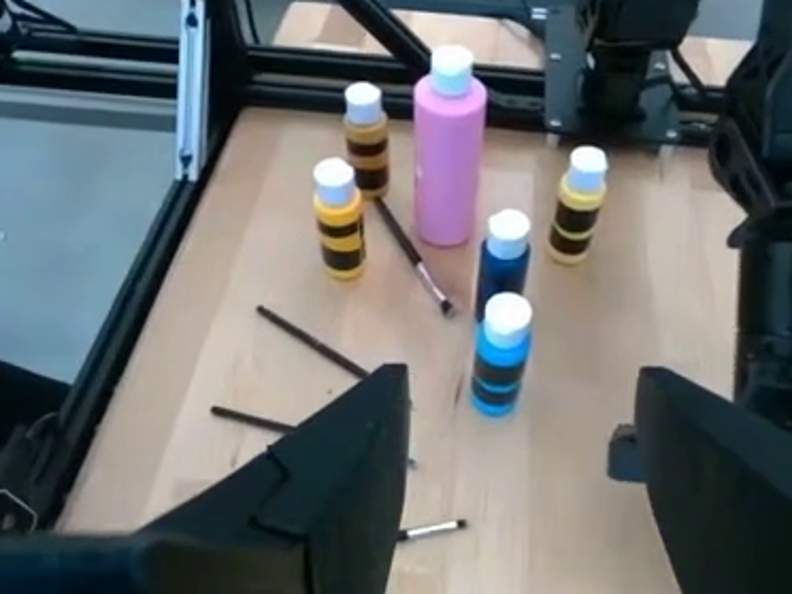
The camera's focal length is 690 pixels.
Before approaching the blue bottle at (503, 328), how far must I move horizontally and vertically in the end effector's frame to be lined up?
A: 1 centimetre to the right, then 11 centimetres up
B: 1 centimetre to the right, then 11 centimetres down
B
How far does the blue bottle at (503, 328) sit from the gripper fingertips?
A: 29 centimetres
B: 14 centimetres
A
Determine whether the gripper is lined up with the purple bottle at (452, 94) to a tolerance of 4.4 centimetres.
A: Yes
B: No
A
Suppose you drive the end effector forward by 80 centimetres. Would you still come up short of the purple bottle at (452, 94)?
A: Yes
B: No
B
